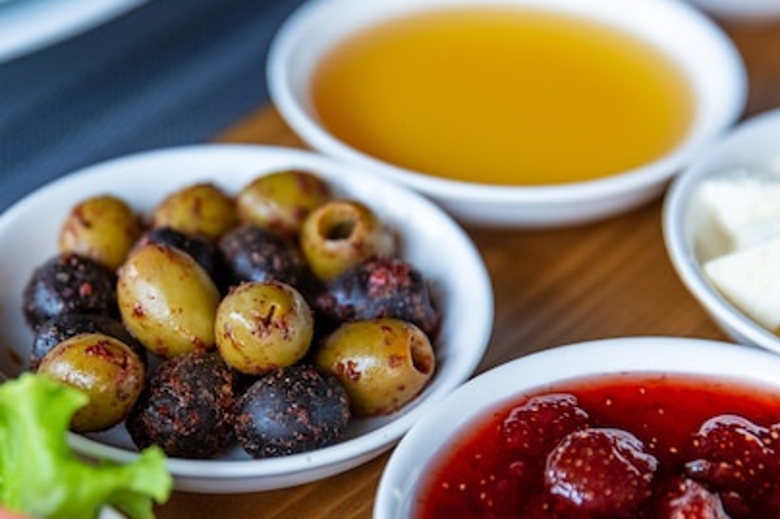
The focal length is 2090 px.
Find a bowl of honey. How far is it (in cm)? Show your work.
Location: (506, 83)
Edge pixels: (267, 64), (742, 103)
Size in the image = sqrt((742 - 267)^2 + (103 - 64)^2) = 477 px
Real size: about 10.5 cm
Distance from the camera = focal length * real size / size in the image = 2090 * 10.5 / 477 = 46.0 cm
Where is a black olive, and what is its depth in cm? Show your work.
Location: (381, 296)
Edge pixels: (323, 290), (433, 301)
Size in the image = sqrt((433 - 323)^2 + (301 - 290)^2) = 111 px
Real size: about 2.0 cm
Distance from the camera = focal length * real size / size in the image = 2090 * 2.0 / 111 = 37.7 cm
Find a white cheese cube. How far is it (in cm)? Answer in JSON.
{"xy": [753, 205], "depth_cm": 40.5}
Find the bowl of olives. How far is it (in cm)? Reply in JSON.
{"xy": [226, 311], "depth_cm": 37.2}
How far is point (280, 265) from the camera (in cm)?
39.1
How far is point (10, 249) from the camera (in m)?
0.405
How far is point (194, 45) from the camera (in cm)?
49.2
